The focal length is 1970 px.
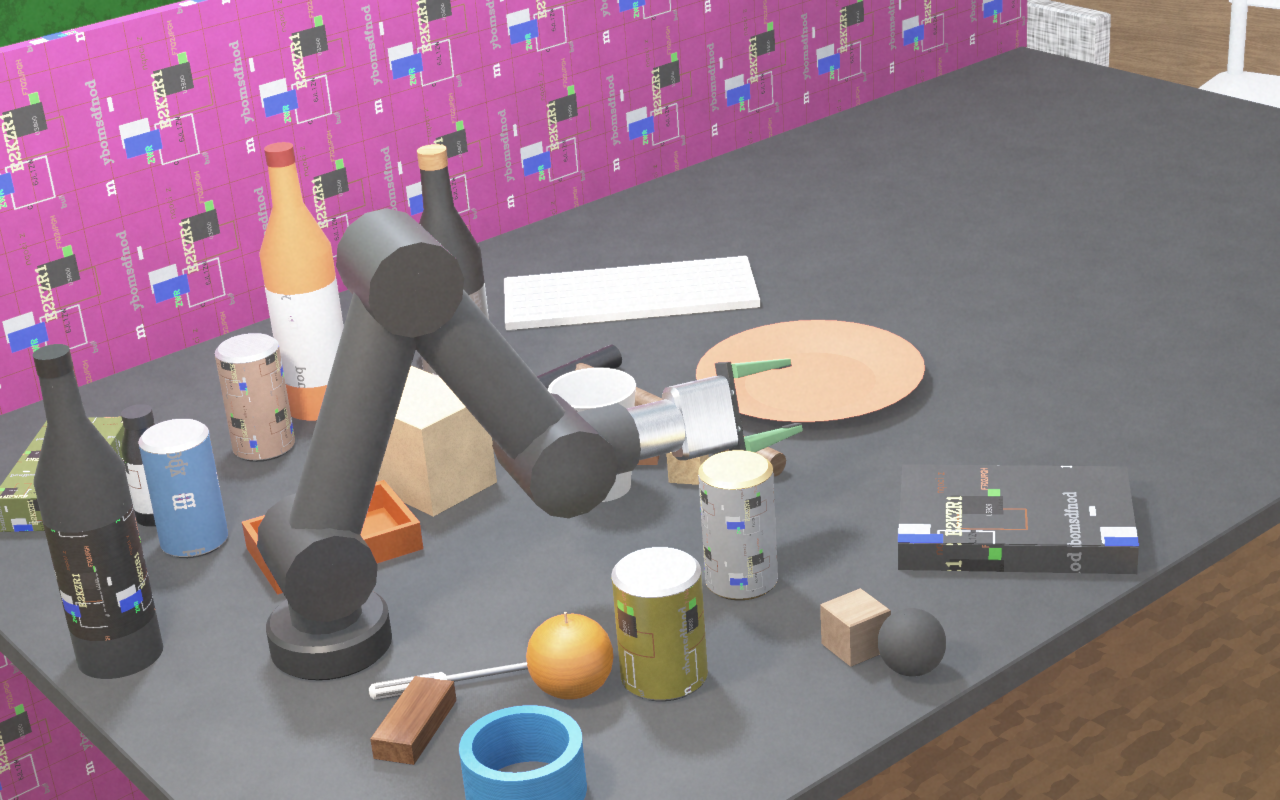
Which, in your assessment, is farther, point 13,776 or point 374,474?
point 13,776

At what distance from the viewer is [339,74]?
2.356 metres

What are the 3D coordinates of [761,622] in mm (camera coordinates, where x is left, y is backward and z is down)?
(-107, -1735, 196)

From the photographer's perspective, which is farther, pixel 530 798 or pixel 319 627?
pixel 319 627

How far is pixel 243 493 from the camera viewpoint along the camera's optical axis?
2010 mm

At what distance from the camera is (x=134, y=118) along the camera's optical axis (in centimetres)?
220.3

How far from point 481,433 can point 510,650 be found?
0.991 feet

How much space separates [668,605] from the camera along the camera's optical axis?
5.228 ft

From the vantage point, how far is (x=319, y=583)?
1664 millimetres

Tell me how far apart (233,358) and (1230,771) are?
1.417 meters

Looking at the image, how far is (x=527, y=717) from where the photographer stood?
61.42 inches

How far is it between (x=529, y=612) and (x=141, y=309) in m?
0.760

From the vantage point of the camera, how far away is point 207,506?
1885mm

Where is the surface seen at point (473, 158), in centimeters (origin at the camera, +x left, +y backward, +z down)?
(21.3, -252.2, -31.0)

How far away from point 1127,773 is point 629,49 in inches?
45.77

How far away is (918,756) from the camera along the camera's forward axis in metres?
2.650

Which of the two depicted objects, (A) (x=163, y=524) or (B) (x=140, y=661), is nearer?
(B) (x=140, y=661)
